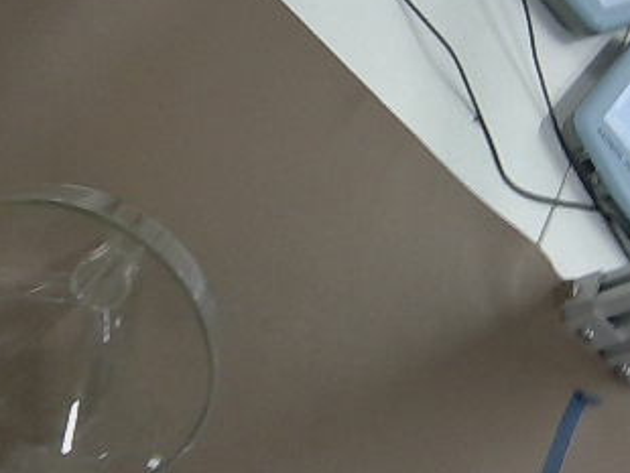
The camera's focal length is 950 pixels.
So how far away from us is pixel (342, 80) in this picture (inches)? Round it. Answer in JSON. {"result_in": 20}
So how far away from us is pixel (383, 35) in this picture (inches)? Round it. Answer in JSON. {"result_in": 28}
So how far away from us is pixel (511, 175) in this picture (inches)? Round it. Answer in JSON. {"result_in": 29}
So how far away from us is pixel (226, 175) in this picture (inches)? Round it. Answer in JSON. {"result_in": 17}
